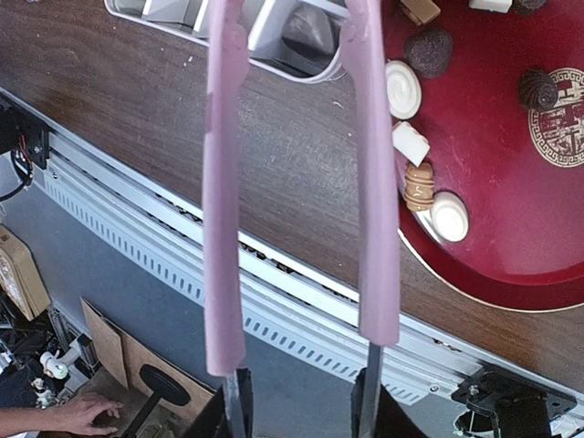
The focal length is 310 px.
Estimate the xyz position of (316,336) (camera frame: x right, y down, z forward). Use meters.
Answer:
(0.021, 0.125, 0.309)

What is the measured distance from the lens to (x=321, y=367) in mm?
332

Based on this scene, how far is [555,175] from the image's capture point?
0.168 meters

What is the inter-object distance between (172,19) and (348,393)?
42.9 cm

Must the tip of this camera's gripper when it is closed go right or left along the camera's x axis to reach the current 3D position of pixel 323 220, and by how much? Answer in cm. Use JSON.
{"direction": "right", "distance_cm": 2.0}

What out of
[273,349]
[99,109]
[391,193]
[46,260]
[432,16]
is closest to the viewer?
[391,193]

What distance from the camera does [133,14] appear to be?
0.167m

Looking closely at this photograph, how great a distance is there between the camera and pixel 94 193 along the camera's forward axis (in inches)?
12.81

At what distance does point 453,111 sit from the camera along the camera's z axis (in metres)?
0.178

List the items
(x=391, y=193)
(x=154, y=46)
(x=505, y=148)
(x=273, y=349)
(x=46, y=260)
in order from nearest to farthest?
1. (x=391, y=193)
2. (x=505, y=148)
3. (x=154, y=46)
4. (x=273, y=349)
5. (x=46, y=260)

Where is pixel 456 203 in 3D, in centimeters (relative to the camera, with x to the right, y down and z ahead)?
(11.1, -0.9, 19.5)

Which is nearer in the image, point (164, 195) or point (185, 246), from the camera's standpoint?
point (164, 195)

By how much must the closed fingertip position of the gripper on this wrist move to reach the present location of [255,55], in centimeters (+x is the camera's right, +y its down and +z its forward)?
(-2.4, -14.5, 6.4)

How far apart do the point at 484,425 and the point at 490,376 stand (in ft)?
0.433

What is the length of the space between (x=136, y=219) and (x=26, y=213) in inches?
13.41

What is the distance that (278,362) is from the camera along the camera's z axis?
1.146ft

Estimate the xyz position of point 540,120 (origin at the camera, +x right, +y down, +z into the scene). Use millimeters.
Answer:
(165, -65, 157)

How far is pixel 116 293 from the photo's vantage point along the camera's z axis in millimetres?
407

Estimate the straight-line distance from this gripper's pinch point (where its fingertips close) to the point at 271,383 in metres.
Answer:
0.337

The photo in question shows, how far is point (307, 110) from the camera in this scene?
0.212m

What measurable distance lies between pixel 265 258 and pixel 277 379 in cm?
18.9

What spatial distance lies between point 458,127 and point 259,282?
0.227m

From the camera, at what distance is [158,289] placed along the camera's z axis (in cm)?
36.0

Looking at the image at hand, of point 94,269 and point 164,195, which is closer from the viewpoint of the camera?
point 164,195

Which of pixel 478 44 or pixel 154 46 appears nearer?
pixel 478 44

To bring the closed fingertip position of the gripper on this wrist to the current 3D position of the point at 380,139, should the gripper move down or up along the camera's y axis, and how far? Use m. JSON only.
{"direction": "up", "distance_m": 0.073}

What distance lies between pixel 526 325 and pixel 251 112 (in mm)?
316
